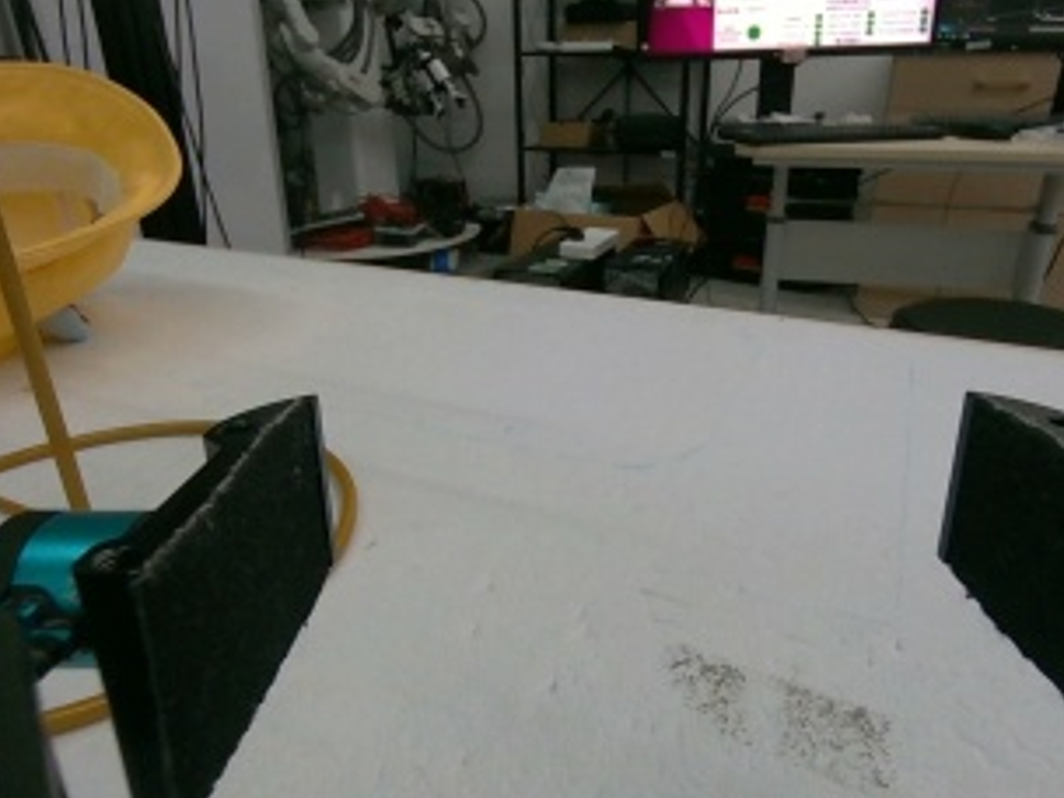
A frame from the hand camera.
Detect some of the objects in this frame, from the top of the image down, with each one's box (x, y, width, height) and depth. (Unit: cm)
- cardboard box: [560, 21, 77, 28], 298.2 cm
- black keyboard: [914, 112, 150, 28], 149.8 cm
- black keyboard: [718, 122, 227, 25], 141.5 cm
- cardboard box: [539, 122, 59, 25], 304.2 cm
- cardboard box: [511, 186, 193, 70], 275.0 cm

